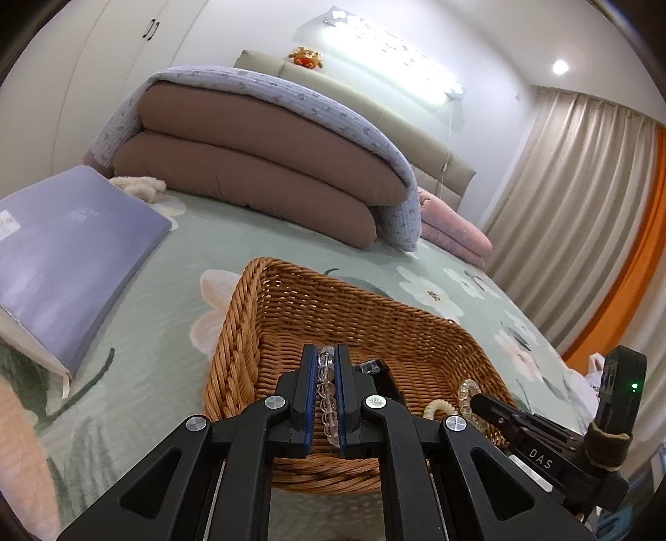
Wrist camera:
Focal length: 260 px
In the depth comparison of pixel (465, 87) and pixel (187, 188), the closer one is pixel (187, 188).
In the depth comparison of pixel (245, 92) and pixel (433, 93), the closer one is pixel (245, 92).
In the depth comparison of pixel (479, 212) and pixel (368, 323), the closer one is pixel (368, 323).
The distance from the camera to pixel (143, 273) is 220 millimetres.
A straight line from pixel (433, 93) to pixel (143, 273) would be 2143 millimetres long.
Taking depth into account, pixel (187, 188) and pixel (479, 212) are 2419 millimetres apart.
